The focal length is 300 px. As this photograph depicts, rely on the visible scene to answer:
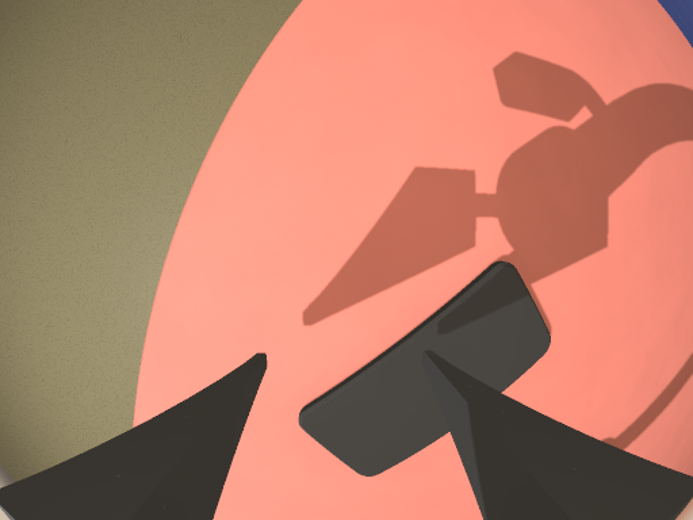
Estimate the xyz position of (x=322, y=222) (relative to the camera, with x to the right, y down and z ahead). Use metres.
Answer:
(-0.011, -0.017, 0.135)

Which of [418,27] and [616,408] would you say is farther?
[616,408]

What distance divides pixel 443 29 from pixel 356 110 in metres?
0.074

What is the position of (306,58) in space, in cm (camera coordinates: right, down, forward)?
(-2.0, -10.1, 12.4)

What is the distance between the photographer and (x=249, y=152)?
0.130 meters

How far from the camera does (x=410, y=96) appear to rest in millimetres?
128

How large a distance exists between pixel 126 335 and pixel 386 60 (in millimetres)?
1173

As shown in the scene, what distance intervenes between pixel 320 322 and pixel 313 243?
1.54 inches

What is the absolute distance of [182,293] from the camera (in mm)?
139

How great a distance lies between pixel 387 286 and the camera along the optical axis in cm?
14.0

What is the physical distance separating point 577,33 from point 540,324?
20.7 cm

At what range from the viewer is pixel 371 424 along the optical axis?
0.142 meters

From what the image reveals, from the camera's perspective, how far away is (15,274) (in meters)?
0.811

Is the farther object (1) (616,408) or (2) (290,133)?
(1) (616,408)

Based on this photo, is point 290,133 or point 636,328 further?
point 636,328

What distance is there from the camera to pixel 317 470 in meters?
0.156

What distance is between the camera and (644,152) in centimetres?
13.1
